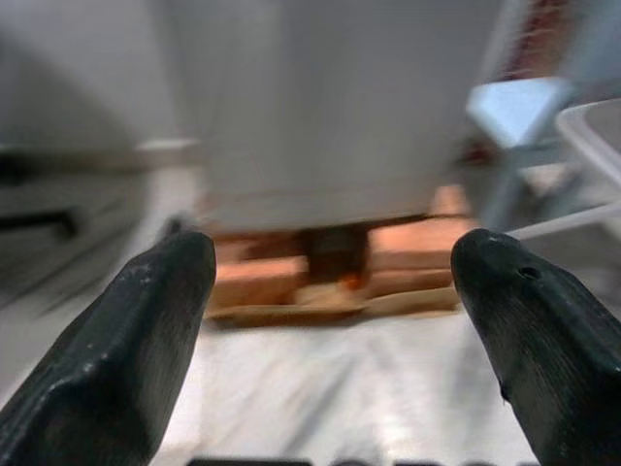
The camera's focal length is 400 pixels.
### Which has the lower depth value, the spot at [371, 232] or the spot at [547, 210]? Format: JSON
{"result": "spot at [371, 232]"}

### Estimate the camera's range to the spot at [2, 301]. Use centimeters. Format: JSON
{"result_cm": 86.3}

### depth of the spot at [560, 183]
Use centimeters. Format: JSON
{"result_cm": 95.5}

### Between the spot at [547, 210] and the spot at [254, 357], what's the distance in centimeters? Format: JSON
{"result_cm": 81.6}

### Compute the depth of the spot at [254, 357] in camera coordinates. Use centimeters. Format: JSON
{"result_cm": 82.1}

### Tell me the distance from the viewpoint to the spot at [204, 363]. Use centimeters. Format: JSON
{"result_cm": 81.1}

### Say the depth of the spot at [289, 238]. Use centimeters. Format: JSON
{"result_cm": 85.6}

